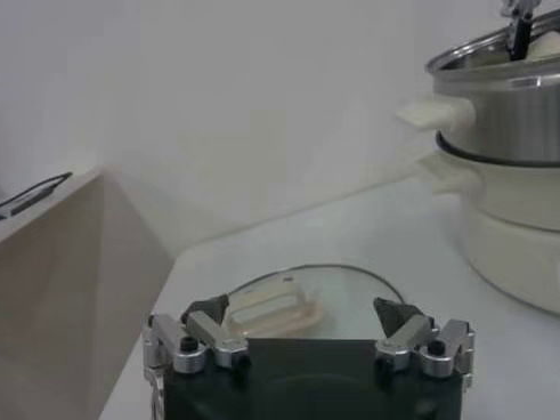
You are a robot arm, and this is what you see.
depth of the steamer at (537, 114)
In cm, please. A rough figure will do. -> 25cm
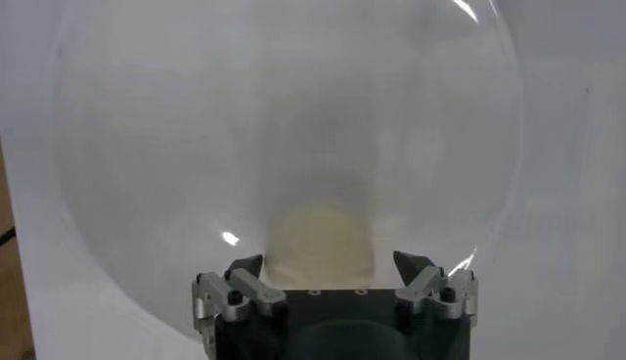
depth of the bun at (322, 230)
In cm, please. A rough figure will do. -> 24cm
